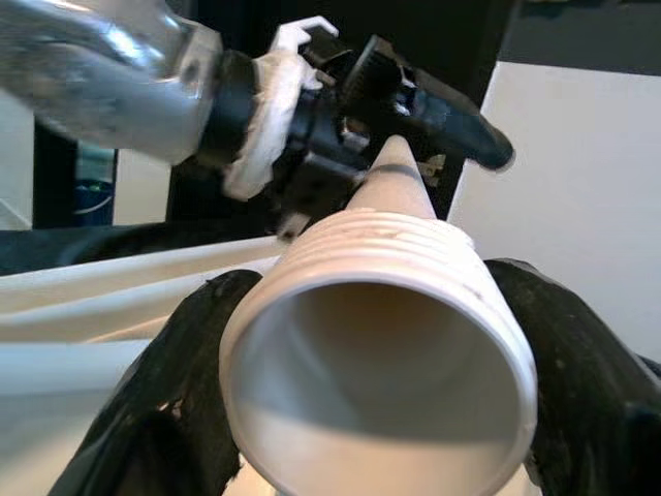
Q: How far back from the lens is the spot at (x=408, y=284)?
A: ~5 centimeters
Q: The spot at (x=105, y=311) vs the spot at (x=306, y=428): how much deeper into the scene is the first?
A: ~25 centimeters
Q: What's the camera depth reading for the spot at (x=87, y=83)?
A: ~14 centimeters
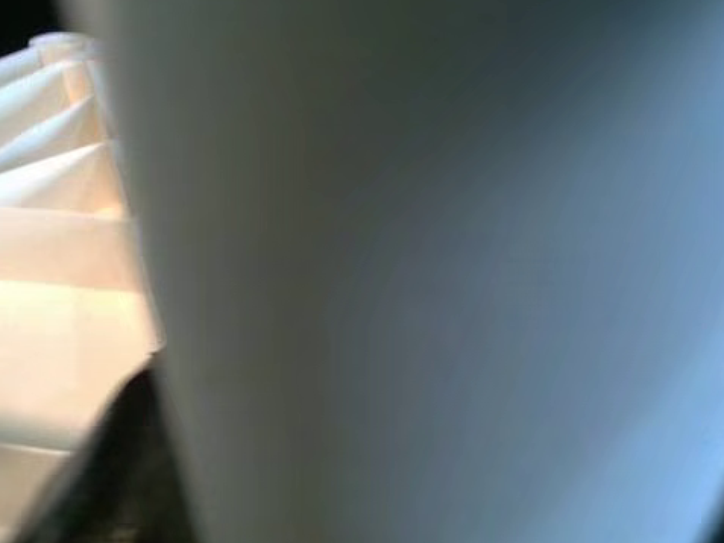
Q: How far back from the lens is the spot at (x=160, y=122)?
A: ~4 centimeters
Q: What's the camera depth reading for the spot at (x=255, y=32)?
A: ~4 centimeters
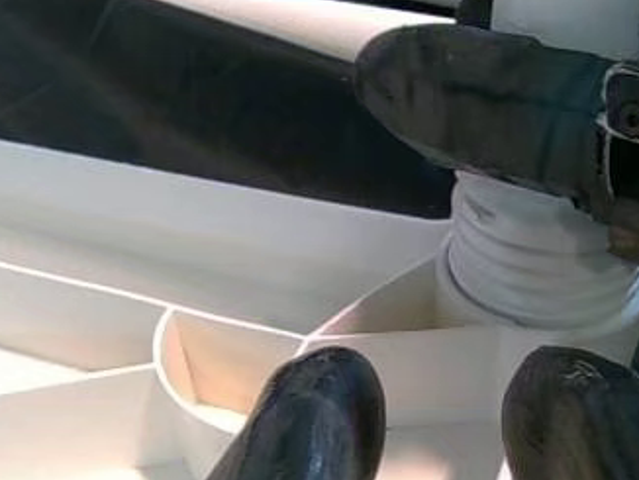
Q: How far back from the lens is the spot at (x=306, y=14)?
A: ~32 centimeters
Q: What's the camera depth reading for the spot at (x=132, y=230)?
A: ~25 centimeters
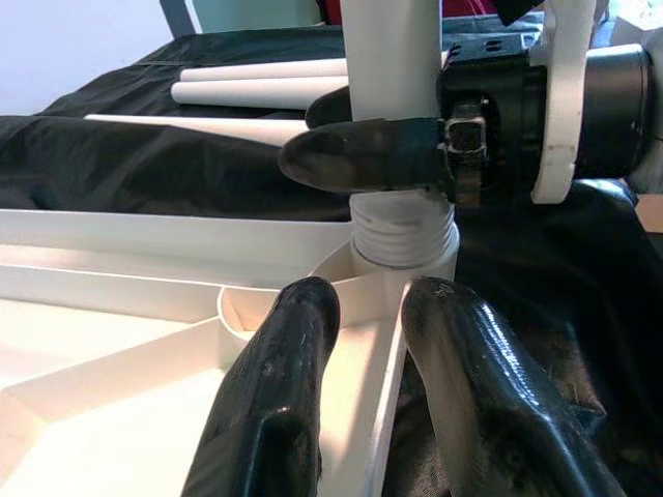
Q: How far back from the lens is the spot at (x=425, y=272)?
A: ~20 centimeters
Q: What's the camera depth reading for the spot at (x=179, y=313)?
A: ~22 centimeters
